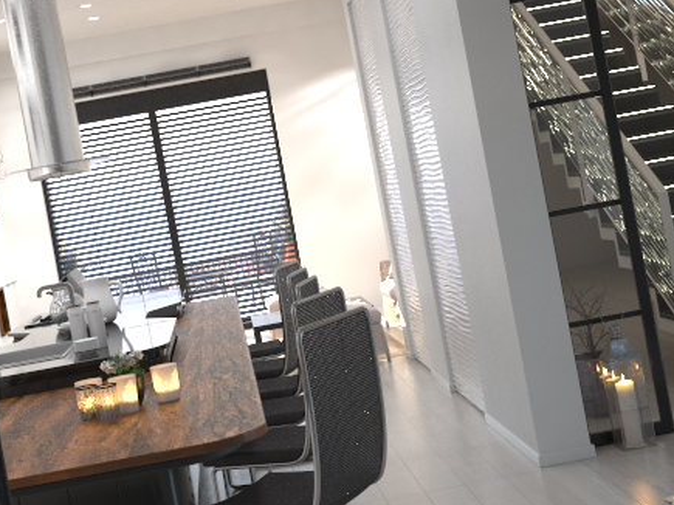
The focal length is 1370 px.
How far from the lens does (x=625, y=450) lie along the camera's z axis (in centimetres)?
636

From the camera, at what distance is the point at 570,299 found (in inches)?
257

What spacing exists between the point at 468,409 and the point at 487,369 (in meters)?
0.81

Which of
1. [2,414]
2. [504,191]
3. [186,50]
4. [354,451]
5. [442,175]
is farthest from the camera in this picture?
[186,50]

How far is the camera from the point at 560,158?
255 inches

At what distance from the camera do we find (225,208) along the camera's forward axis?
1488cm

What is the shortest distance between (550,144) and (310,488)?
8.16 feet

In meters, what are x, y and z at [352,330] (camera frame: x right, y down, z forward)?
(0.05, 0.26, 4.57)

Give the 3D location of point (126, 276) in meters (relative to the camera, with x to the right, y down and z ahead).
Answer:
(-2.26, 0.26, 14.61)

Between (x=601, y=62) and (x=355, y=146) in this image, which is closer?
(x=601, y=62)

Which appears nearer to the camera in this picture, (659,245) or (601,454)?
(601,454)

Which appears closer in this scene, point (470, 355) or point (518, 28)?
point (518, 28)

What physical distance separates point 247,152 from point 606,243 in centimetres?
854

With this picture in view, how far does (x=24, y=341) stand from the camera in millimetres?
7249

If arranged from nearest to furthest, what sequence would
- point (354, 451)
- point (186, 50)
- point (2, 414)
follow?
point (354, 451) < point (2, 414) < point (186, 50)

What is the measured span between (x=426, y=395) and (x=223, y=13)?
22.4 ft

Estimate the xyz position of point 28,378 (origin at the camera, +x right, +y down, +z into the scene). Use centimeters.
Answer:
(-129, 53, 572)

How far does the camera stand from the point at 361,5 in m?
9.62

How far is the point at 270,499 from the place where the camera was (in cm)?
459

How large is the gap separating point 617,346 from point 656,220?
1.59 metres

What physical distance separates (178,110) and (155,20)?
3.91 ft

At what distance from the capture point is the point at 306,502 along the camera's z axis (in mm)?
4432

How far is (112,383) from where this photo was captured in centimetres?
462
